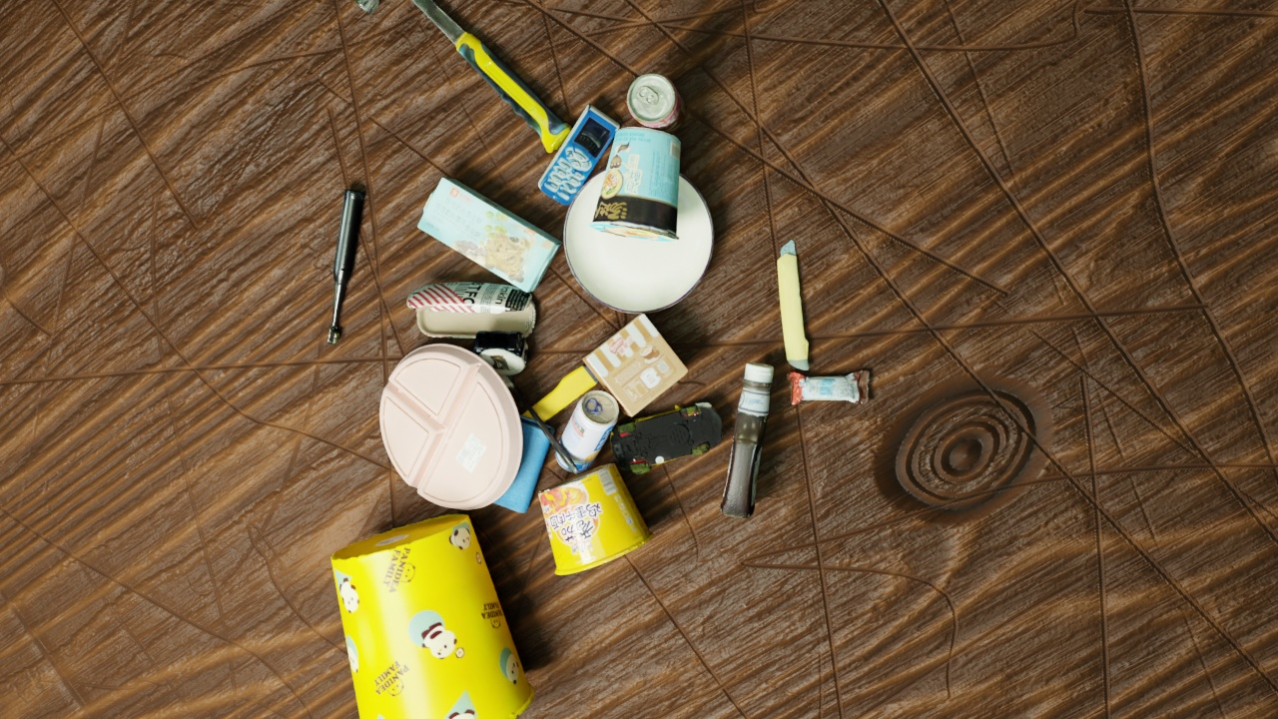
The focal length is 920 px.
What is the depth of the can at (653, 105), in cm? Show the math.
Edges: (654, 73), (654, 129)
Real size ≈ 6.6 cm
Size in the image = 129 - 73 = 56 px
Distance from the camera = focal length × real size / size in the image = 920 × 6.6 / 56 = 108.4 cm
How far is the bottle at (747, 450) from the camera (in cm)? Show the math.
Edges: (762, 363), (735, 518)
Real size ≈ 20.2 cm
Size in the image = √((762 - 735)² + (518 - 363)²) = 157 px
Distance from the camera = focal length × real size / size in the image = 920 × 20.2 / 157 = 118.4 cm
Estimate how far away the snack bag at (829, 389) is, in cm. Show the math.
Edges: (790, 388), (869, 386)
Real size ≈ 10.2 cm
Size in the image = √((869 - 790)² + (388 - 386)²) = 79 px
Distance from the camera = focal length × real size / size in the image = 920 × 10.2 / 79 = 118.8 cm
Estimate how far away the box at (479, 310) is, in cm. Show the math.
Edges: (407, 306), (535, 306)
Real size ≈ 16.9 cm
Size in the image = 535 - 407 = 128 px
Distance from the camera = focal length × real size / size in the image = 920 × 16.9 / 128 = 121.5 cm
